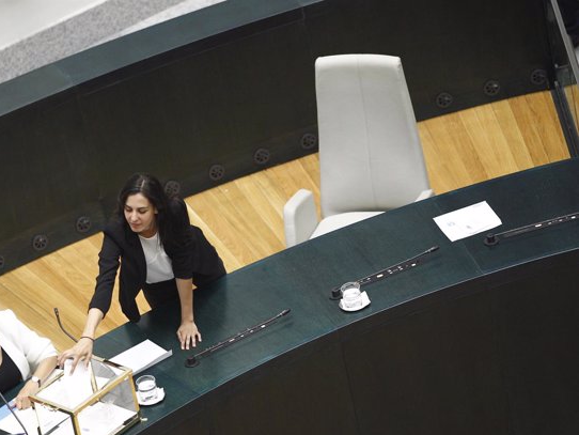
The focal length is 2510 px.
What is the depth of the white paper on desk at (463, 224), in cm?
899.9
